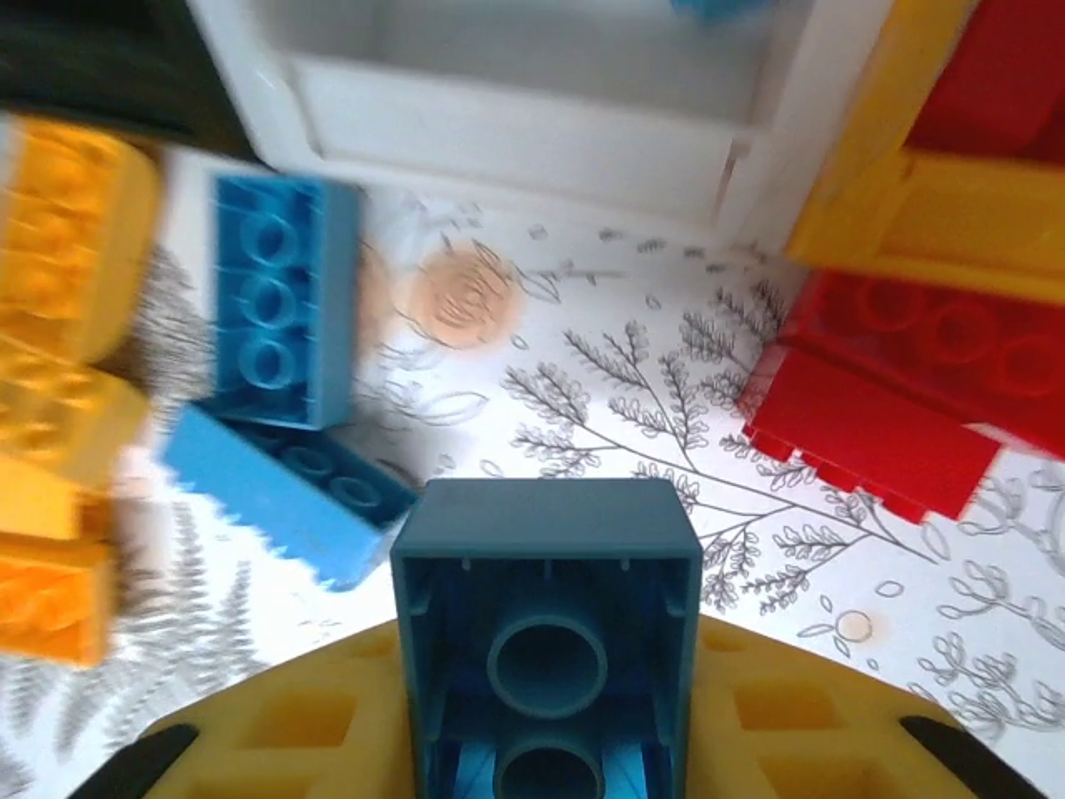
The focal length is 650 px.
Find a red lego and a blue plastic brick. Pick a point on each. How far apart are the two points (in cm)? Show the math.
Red lego: pixel (871, 440), depth ~ 13.7 cm
Blue plastic brick: pixel (549, 591), depth ~ 7.1 cm
Gap in the image plane ~ 7.0 cm
Depth gap = 13.7 - 7.1 = 6.6 cm
Total distance = sqrt(gap in the image plane**2 + depth gap**2) = sqrt(7.0**2 + 6.6**2) = 9.6 cm
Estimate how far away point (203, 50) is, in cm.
13.1
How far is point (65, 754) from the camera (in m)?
0.23
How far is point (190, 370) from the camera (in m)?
0.20
